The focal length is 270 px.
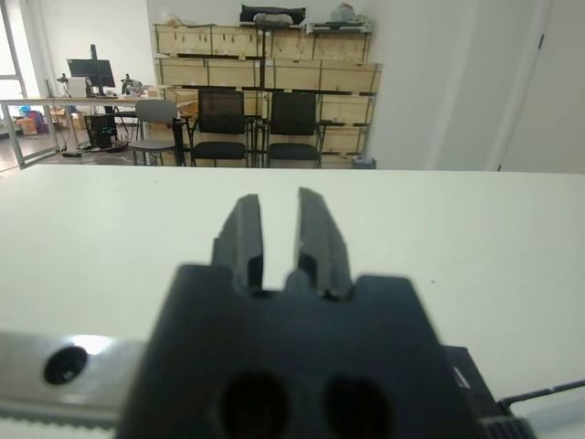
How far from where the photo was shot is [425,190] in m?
0.522

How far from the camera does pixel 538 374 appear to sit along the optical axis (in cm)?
17.7

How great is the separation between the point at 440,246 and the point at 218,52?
3.077 m

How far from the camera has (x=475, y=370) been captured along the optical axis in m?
0.163

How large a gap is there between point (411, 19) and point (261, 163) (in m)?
1.740

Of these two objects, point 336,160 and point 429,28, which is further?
point 336,160

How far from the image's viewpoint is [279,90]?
2808mm

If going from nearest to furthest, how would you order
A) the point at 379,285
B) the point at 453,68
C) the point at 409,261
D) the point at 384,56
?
the point at 379,285 < the point at 409,261 < the point at 453,68 < the point at 384,56

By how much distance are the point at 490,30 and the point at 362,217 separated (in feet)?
7.085

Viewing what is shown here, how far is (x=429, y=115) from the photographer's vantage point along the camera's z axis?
2202mm

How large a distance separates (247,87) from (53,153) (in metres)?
2.703

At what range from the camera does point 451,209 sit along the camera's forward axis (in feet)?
1.435

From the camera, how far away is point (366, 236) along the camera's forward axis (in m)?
0.352

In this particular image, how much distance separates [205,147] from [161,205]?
1.997m

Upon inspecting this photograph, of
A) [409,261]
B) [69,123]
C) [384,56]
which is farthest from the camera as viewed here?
[69,123]

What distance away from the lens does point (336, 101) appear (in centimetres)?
283.4

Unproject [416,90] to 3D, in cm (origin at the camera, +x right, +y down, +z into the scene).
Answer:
(119.1, -111.3, 229.2)

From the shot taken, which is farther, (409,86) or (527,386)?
(409,86)

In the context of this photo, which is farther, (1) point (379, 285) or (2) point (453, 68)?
(2) point (453, 68)

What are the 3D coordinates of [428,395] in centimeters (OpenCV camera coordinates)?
(2.4, 2.7, 4.2)

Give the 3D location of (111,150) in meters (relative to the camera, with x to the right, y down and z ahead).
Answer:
(-2.244, -0.953, 3.654)

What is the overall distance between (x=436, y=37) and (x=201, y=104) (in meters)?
1.967

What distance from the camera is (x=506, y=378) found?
0.577 feet
